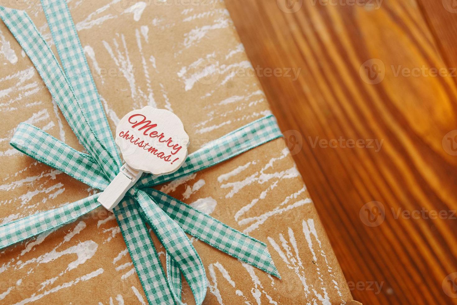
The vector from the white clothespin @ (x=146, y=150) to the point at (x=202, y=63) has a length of 47 mm.
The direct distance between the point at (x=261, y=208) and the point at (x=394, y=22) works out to 122 mm.
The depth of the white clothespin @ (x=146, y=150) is 169 mm.
